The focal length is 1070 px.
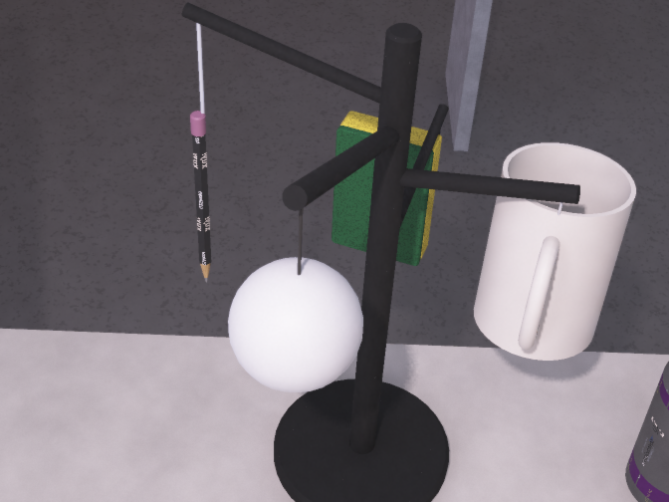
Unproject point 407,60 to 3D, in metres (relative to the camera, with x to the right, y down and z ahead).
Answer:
(0.039, -0.102, 0.568)

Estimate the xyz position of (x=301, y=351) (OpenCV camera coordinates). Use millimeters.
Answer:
(-16, 47, 497)

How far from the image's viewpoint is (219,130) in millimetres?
2469

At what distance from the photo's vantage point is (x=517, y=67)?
8.954ft

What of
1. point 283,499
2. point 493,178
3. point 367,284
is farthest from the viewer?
point 283,499

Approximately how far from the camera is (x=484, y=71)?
2.708 metres

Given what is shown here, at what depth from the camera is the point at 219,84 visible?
260.7 cm

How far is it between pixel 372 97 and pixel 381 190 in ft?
0.201

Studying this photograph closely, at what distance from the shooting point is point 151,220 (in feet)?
7.323

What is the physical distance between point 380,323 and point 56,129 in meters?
1.885

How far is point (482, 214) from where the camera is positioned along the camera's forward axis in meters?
2.295

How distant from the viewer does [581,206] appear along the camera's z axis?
68.4 cm

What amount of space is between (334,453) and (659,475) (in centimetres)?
23.8

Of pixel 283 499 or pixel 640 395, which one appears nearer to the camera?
pixel 283 499

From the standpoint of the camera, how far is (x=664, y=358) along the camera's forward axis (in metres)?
0.909

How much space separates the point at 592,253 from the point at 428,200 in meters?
0.168
